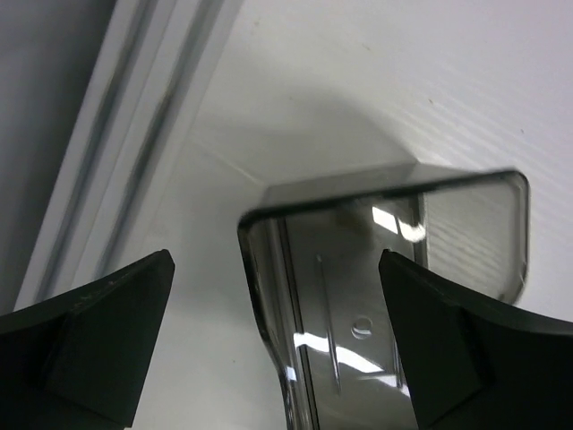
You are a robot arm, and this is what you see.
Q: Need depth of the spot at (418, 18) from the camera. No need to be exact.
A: 14 cm
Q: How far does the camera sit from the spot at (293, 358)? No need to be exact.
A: 17 cm
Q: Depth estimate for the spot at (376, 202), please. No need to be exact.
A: 16 cm
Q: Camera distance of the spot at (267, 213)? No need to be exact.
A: 16 cm
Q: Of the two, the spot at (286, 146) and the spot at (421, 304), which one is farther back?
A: the spot at (286, 146)
